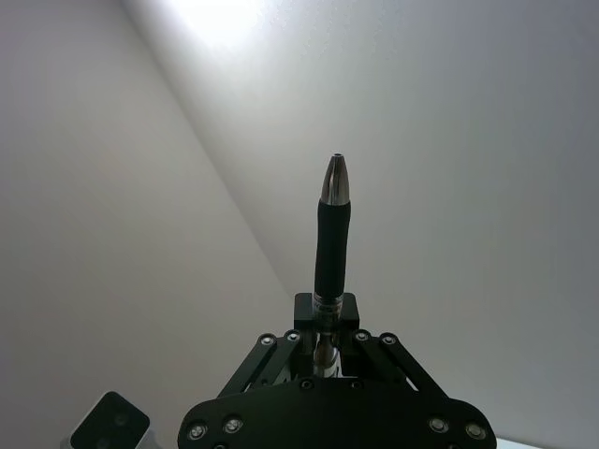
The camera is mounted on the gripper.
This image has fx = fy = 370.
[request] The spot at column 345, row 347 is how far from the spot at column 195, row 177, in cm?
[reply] 71.2 centimeters
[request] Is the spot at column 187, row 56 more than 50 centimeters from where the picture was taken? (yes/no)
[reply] Yes
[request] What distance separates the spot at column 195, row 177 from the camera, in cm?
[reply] 80.0 centimeters
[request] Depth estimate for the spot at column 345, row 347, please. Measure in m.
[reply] 0.151 meters
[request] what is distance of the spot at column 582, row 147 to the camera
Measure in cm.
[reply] 32.5 centimeters
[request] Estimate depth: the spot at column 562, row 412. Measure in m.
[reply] 0.466 meters
